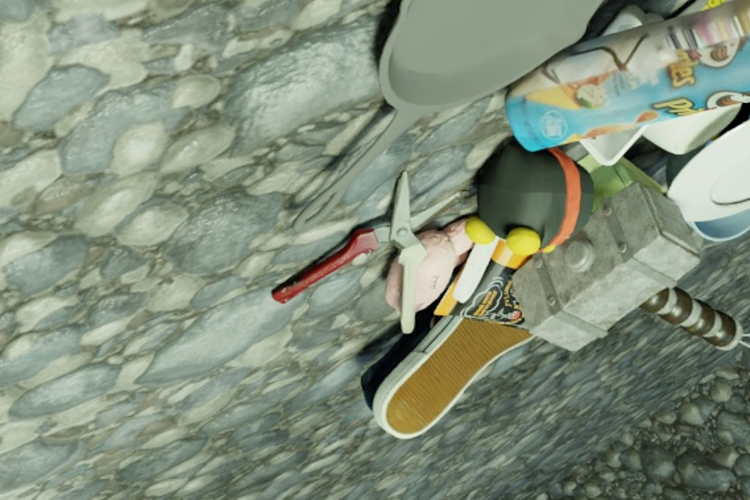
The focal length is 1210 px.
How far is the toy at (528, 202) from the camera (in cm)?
109.9
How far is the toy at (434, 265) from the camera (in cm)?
116.2
